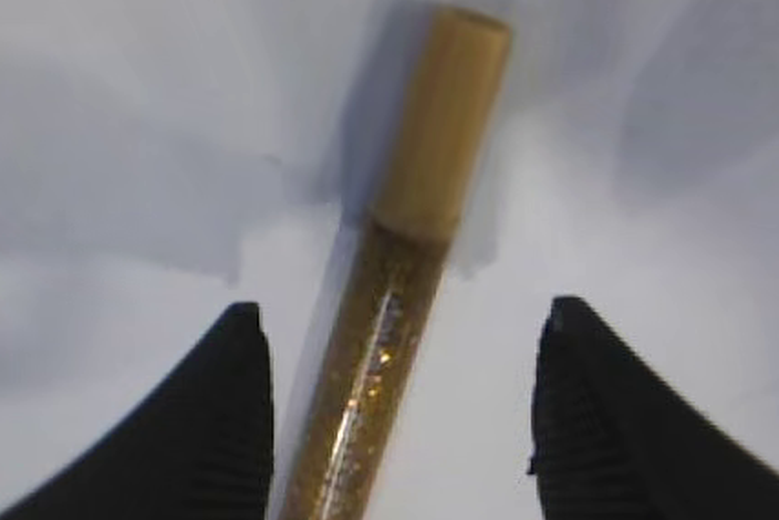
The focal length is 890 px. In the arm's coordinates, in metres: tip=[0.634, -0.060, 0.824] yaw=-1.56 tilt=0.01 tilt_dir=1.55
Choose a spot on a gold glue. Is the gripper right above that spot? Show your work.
Gold glue: pixel (387, 356)
Going straight down, the gripper lands at: (397, 261)
Offset right in the picture ≈ -0.001 m
Offset up in the picture ≈ -0.017 m
Picture right, in the arm's axes = (cos(yaw), sin(yaw)) = (cos(-1.56), sin(-1.56)) = (0.011, -1.000)
Picture up, in the arm's axes = (-sin(yaw), cos(yaw)) = (1.000, 0.011)
Move = offset right × picture right + offset up × picture up = -0.001 × (0.011, -1.000) + (-0.017) × (1.000, 0.011) = (-0.017, 0.001) m
Goal = tip + move = (0.634, -0.060) + (-0.017, 0.001) = (0.617, -0.059) m
Distance to move = √((-0.017)² + 0.001²) = 0.017 m
Lined up (within 0.02 m)? 0.017 < 0.02, so yes
